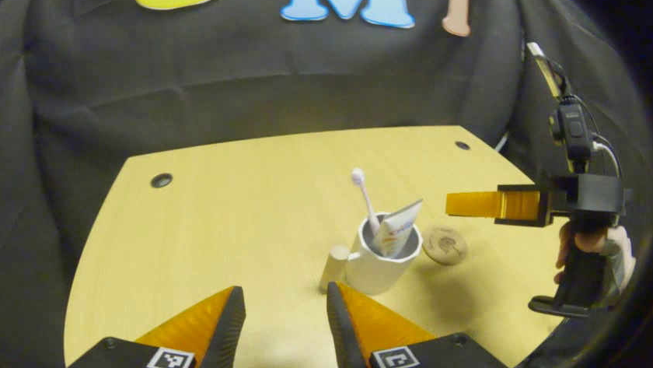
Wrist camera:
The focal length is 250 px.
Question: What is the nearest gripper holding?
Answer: Nothing visible

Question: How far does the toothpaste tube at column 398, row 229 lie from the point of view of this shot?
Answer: 25.6 cm, roughly.

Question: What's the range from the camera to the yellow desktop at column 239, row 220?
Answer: Close to 45.3 cm.

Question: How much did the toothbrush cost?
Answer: The photo can't show what the toothbrush cost.

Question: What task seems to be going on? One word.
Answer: Tidying

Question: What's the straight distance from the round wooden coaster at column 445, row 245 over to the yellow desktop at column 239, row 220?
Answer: Close to 40.7 cm.

